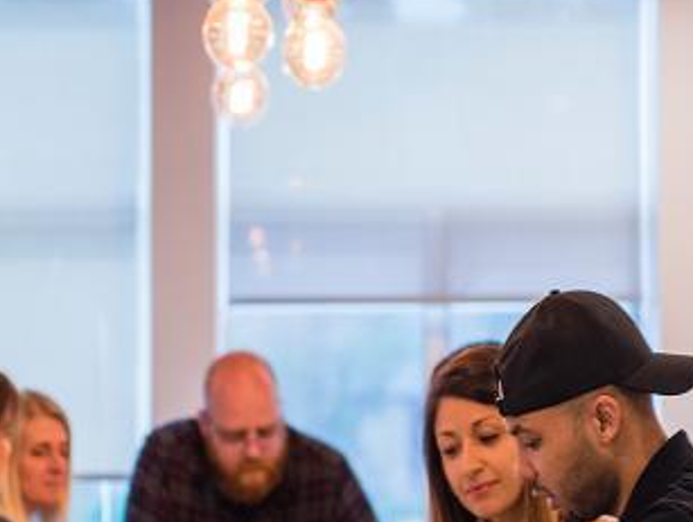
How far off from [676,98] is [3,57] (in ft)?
9.47

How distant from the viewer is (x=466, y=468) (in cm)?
361

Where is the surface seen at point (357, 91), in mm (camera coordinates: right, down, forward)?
(48, -735, 9560)

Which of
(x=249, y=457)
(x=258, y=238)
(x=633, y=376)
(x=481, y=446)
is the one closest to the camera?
(x=633, y=376)

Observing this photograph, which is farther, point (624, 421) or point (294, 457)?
point (294, 457)

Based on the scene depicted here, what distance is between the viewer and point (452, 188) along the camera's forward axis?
952cm

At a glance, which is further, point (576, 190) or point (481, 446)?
point (576, 190)

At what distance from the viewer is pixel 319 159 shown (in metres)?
9.51

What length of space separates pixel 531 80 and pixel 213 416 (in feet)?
12.6

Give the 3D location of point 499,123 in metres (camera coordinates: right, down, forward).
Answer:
(0.66, -0.60, 9.55)

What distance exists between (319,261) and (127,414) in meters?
1.06

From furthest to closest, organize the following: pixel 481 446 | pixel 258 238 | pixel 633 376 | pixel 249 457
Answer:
pixel 258 238, pixel 249 457, pixel 481 446, pixel 633 376

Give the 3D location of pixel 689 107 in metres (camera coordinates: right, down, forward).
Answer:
(1.42, -0.63, 9.17)

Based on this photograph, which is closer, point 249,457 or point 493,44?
point 249,457

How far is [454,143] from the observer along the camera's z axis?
9.54 meters

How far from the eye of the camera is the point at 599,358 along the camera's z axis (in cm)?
292

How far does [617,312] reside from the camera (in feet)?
9.94

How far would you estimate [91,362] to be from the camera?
9.39m

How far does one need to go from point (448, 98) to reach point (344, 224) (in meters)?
0.71

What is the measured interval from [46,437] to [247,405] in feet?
2.27

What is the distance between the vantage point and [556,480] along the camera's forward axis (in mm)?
2981

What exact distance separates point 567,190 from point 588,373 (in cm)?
664

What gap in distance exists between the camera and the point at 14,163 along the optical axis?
31.1ft
